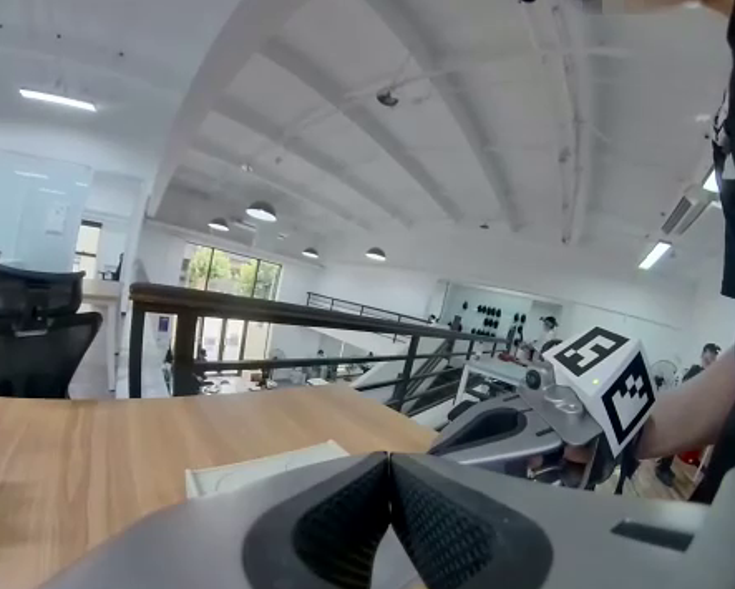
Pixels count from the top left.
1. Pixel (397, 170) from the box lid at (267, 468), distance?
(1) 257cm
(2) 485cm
(2) 485cm
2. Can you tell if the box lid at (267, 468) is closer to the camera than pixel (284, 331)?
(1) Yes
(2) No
(1) Yes
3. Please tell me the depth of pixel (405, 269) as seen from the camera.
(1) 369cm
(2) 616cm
(2) 616cm
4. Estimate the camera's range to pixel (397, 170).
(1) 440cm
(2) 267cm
(1) 440cm
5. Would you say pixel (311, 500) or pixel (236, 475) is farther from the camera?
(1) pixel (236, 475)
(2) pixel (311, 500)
(1) pixel (236, 475)
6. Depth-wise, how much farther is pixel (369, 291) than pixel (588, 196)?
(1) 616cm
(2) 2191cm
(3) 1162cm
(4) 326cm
(4) 326cm
